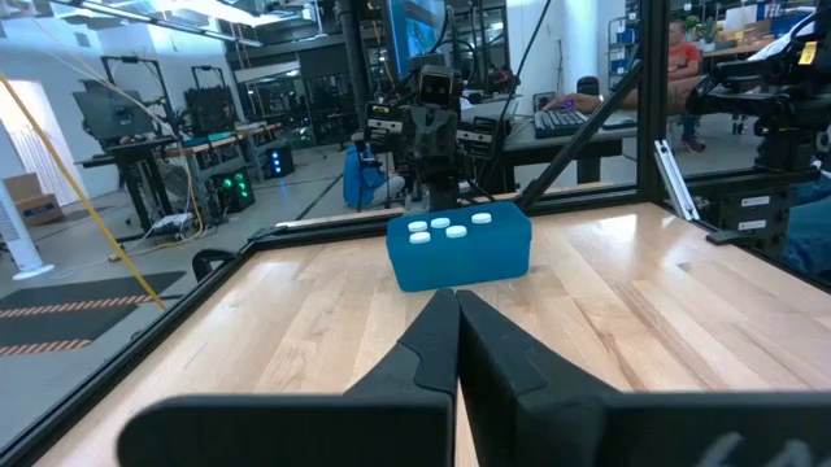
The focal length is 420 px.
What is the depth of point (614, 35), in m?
4.005
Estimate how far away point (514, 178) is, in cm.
118.5
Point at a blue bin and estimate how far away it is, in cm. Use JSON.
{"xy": [483, 257], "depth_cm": 52.2}
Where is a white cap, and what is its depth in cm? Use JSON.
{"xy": [457, 231], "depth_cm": 54.2}
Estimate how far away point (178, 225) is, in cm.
411.0
